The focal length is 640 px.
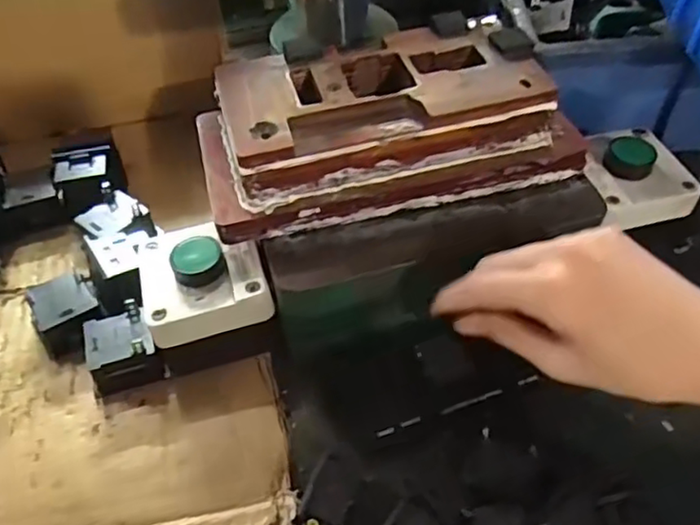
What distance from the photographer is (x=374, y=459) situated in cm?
33.6

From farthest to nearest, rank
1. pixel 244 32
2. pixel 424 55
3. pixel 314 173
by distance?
pixel 244 32 → pixel 424 55 → pixel 314 173

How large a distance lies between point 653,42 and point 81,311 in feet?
1.29

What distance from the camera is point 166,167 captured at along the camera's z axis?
505 millimetres

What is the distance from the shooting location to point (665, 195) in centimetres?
38.8

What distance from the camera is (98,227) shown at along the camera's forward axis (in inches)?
16.53

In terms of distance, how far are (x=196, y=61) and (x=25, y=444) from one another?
0.31 meters

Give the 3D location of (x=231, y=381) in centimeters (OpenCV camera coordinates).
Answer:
(-6.9, 6.9, 37.1)

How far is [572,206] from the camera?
37.1 centimetres

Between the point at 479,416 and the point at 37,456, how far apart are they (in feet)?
0.78

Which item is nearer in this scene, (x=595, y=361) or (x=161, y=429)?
(x=595, y=361)

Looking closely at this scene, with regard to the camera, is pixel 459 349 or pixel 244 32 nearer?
pixel 459 349

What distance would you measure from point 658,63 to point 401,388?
271 mm

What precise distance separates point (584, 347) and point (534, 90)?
14.8 centimetres

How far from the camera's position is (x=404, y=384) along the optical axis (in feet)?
1.21

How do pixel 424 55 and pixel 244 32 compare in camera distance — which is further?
pixel 244 32

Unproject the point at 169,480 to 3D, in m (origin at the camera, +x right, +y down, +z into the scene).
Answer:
(-0.094, 0.114, 0.334)

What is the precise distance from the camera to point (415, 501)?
0.32 m

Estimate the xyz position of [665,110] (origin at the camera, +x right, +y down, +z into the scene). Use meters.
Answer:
(0.221, -0.106, 0.454)

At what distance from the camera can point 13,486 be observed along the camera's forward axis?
1.088 feet

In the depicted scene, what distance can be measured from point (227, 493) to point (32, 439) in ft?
0.38

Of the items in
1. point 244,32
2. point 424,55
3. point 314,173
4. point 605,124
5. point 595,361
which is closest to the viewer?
point 595,361

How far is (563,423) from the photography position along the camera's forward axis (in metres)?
0.34
